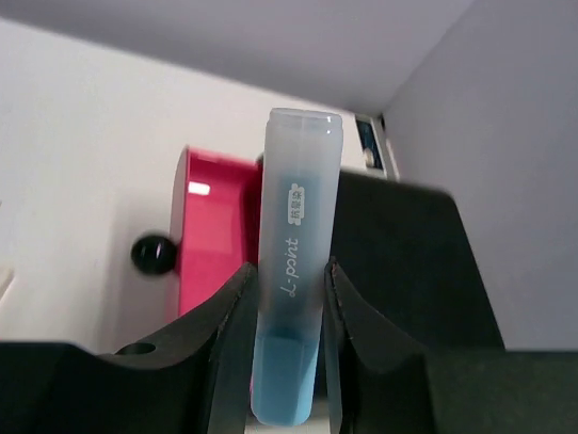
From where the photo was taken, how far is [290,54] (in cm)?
64.7

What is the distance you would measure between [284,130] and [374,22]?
56.8 cm

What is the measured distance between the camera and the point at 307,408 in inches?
5.86

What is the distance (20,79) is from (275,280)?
0.49 m

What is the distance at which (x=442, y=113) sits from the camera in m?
0.63

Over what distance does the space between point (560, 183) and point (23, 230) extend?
0.55 m

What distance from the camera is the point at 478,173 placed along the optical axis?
54.6 centimetres

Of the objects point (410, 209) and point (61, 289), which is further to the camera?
point (61, 289)

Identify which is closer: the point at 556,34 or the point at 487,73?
the point at 556,34

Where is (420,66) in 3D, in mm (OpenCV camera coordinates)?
(219, -249, 686)

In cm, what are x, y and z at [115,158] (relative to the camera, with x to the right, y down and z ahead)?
(-19.5, -6.6, 48.0)

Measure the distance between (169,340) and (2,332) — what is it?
0.35 meters

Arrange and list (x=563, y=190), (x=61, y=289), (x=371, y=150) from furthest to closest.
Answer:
1. (x=371, y=150)
2. (x=563, y=190)
3. (x=61, y=289)

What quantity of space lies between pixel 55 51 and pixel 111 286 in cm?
31.3

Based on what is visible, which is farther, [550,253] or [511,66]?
[511,66]

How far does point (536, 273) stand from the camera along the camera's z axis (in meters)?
0.45

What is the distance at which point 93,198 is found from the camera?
1.458ft

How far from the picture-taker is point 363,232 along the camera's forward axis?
321 millimetres

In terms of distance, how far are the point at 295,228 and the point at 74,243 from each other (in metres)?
0.35

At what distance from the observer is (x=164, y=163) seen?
1.655ft

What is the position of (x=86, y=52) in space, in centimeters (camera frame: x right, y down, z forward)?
(-25.5, -20.8, 54.2)

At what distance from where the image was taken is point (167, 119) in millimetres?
541

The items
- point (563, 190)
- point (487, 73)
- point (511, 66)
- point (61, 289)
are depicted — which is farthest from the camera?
point (487, 73)
